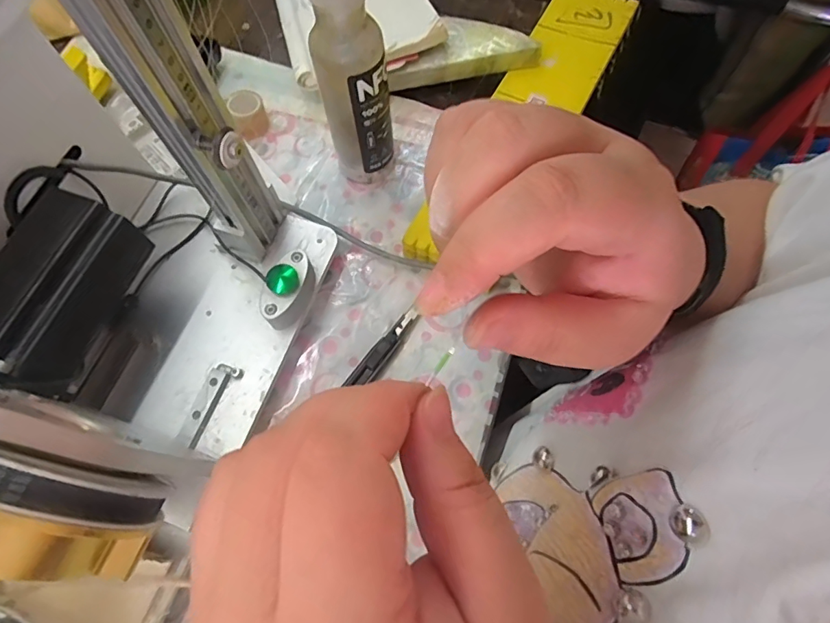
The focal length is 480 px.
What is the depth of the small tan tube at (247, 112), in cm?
44.9
